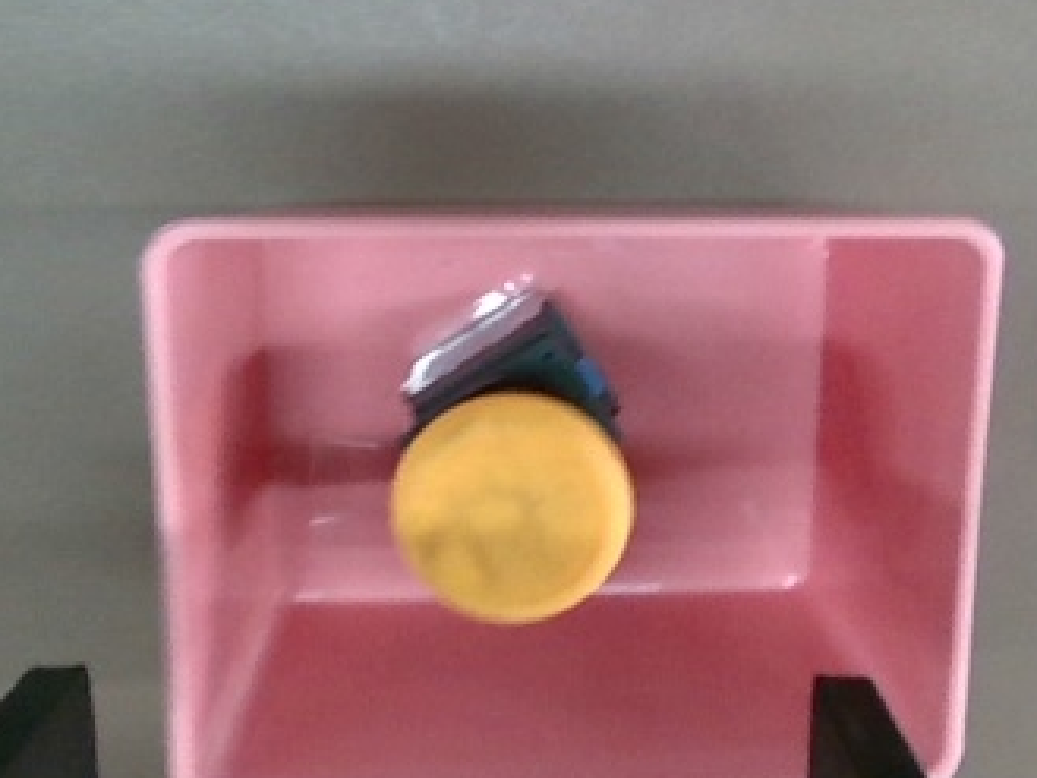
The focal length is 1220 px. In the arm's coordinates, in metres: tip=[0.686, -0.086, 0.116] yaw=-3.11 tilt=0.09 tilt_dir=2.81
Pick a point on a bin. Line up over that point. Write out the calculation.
Bin: at (915, 451)
Spot straight below the gripper: (457, 600)
Error right in the image ≈ 0.092 m
Error up in the image ≈ 0.009 m
Image right, in the arm's axes = (cos(yaw), sin(yaw)) = (cos(-3.11), sin(-3.11)) = (-1.000, -0.032)
Image up, in the arm's axes = (-sin(yaw), cos(yaw)) = (0.032, -1.000)
Move = error right × image right + error up × image up = 0.092 × (-1.000, -0.032) + 0.009 × (0.032, -1.000) = (-0.092, -0.012) m
Goal = tip + move = (0.686, -0.086) + (-0.092, -0.012) = (0.594, -0.098) m
Length of the move = √((-0.092)² + (-0.012)²) = 0.093 m
Already lined up (within 0.02 m)? 0.093 ≥ 0.02, so no
